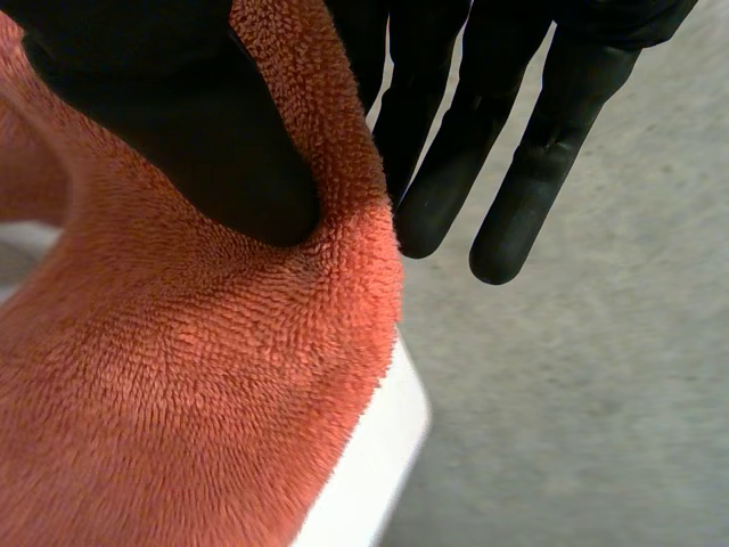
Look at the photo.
What's nearer the camera in this picture, the spot at (533,423) or the spot at (687,326)? Answer: The spot at (687,326).
From the camera's viewpoint, is the spot at (568,296) closer in than the spot at (410,310)? Answer: Yep.
Pick the nearer of the spot at (589,217) and the spot at (448,357). Answer: The spot at (589,217).
Any idea how far the spot at (533,423) is from the spot at (687,326)? Answer: About 26.6 cm.
Along the viewing direction, how far away is the spot at (598,442)? Answer: About 69.2 cm.
I need the actual distance from the spot at (568,296) to the spot at (448,357), not the on-screen one. Answer: About 21.5 cm.
Based on this photo, what's the distance between the spot at (410,310) and the spot at (589,217)? Answer: About 30.8 cm.
